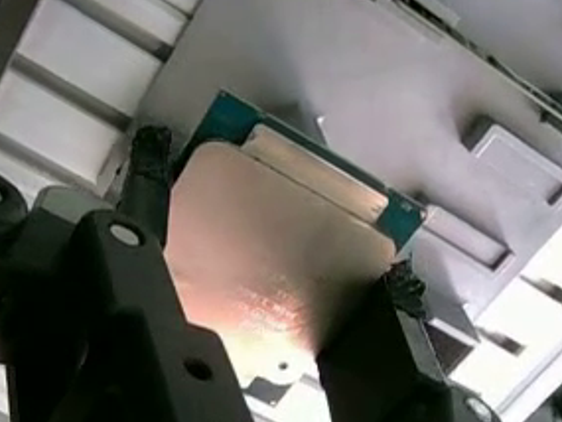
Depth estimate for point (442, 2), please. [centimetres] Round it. 37 cm
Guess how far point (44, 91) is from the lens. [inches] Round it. 15 in
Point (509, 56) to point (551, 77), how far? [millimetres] 24 mm
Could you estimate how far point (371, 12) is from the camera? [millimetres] 372 mm
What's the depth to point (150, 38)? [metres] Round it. 0.37 m
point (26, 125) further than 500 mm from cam No
